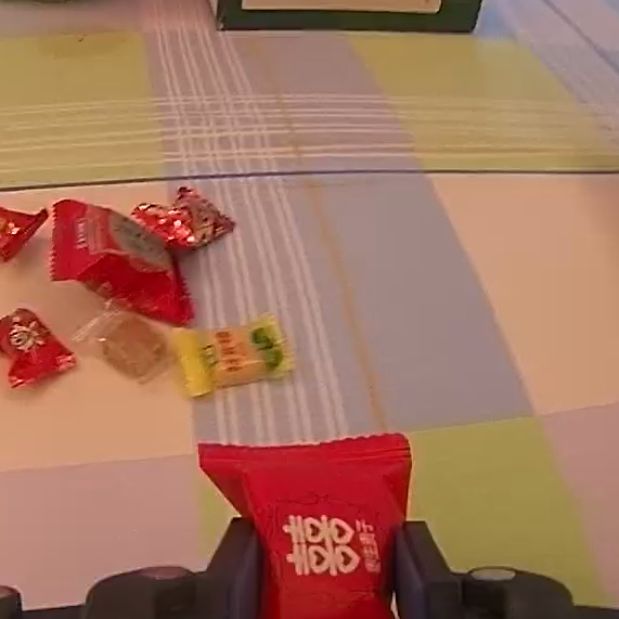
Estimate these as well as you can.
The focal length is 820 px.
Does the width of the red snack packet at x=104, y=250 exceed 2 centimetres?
yes

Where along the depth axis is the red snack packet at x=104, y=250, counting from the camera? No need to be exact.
32 centimetres

